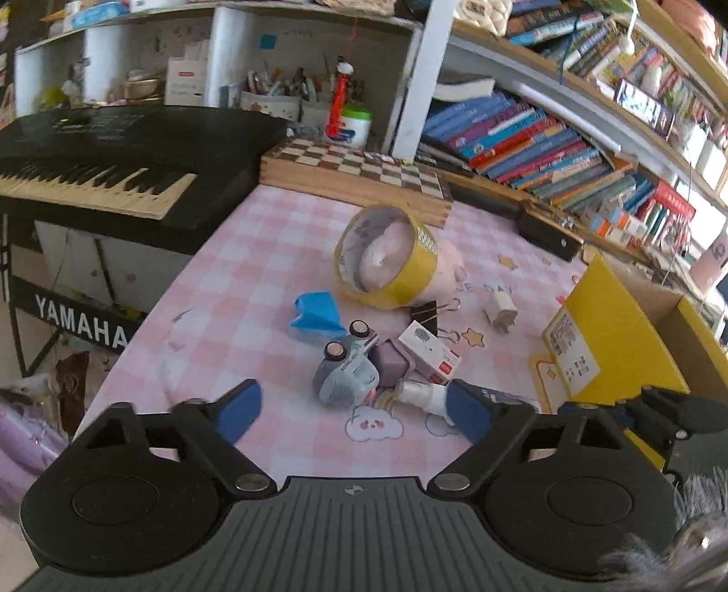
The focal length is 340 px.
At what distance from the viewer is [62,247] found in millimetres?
779

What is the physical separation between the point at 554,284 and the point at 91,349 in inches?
46.09

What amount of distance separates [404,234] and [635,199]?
74.8cm

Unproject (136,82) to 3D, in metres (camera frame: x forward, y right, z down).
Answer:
(0.581, -0.533, -0.547)

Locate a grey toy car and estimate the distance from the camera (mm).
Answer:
(348, 370), 211 mm

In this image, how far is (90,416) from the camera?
172mm

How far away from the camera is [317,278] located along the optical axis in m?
0.33

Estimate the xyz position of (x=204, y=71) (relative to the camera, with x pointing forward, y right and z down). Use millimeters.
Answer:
(542, -307, -486)

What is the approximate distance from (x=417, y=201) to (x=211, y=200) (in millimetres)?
274

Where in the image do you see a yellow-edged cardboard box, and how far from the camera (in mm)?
(628, 337), 219 mm

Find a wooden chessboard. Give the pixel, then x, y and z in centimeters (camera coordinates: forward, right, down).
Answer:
(360, 176), at (44.8, 1.1, -17.6)

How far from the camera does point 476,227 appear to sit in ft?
1.70

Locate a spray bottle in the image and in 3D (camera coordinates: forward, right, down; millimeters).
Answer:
(421, 394), at (227, 48, 63)

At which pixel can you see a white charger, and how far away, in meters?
(501, 312), 0.323 meters

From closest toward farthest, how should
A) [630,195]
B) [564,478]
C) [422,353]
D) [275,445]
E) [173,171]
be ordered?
[564,478], [275,445], [422,353], [173,171], [630,195]

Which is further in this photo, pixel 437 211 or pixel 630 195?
pixel 630 195

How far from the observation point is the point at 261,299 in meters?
0.29

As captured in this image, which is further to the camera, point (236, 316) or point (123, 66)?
point (123, 66)

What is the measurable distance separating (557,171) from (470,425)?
2.307ft

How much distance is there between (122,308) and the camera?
98.4 cm

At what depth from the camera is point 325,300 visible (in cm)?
27.6

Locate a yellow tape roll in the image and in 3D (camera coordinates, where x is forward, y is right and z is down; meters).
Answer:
(387, 255), at (0.270, 0.028, -0.038)

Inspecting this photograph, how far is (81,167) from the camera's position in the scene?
0.39 m
